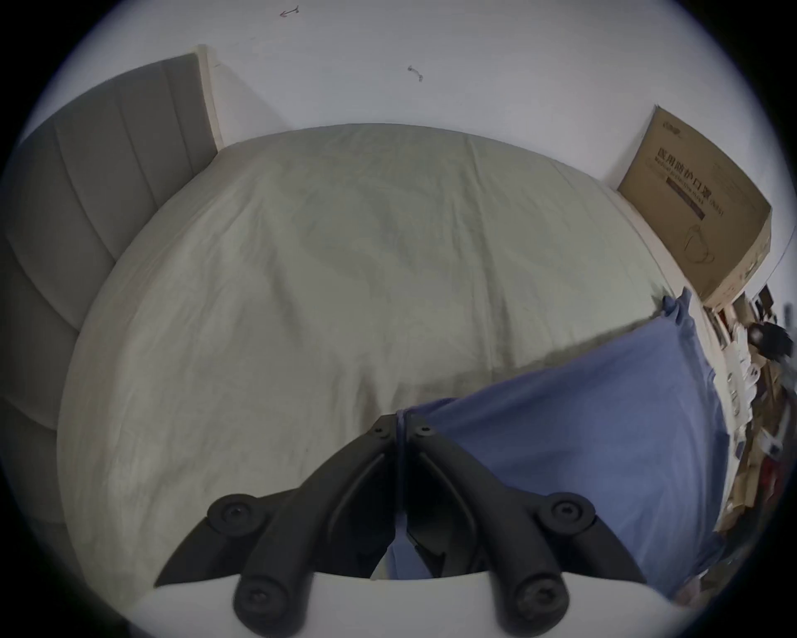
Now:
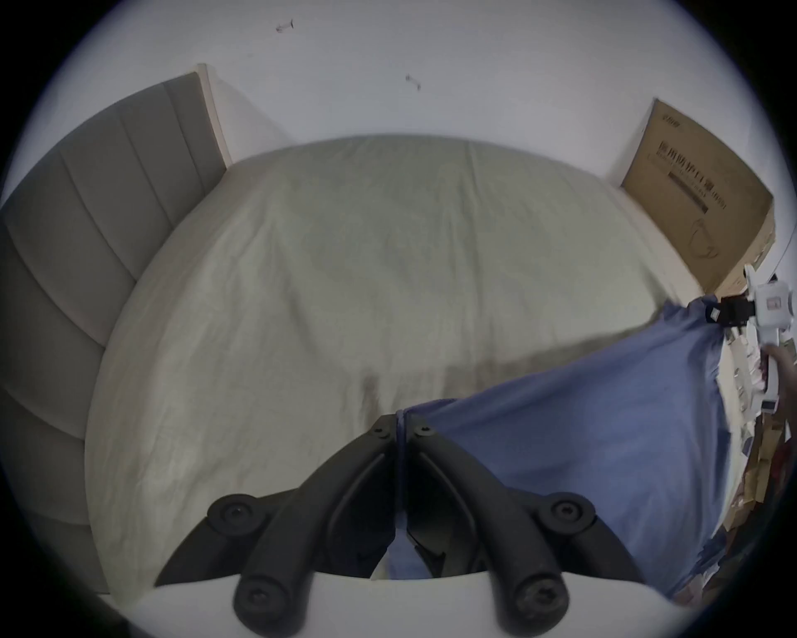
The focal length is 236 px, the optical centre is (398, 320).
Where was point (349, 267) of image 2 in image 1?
[343, 245]
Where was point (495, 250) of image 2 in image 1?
[500, 237]
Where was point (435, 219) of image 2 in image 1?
[436, 202]
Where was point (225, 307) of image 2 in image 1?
[202, 286]
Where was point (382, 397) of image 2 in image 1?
[380, 392]
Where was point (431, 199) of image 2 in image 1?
[432, 184]
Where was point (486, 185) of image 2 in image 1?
[487, 176]
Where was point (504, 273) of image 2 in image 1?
[512, 260]
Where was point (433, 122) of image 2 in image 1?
[433, 115]
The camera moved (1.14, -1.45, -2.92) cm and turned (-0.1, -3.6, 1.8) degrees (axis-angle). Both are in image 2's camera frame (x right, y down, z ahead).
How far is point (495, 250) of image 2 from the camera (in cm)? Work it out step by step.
Match in image 1: (500, 237)
Lens distortion: too large to triangulate
Depth ≈ 27.0 cm
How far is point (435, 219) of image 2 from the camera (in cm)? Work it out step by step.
Match in image 1: (436, 202)
Lens distortion: too large to triangulate
Depth ≈ 29.9 cm
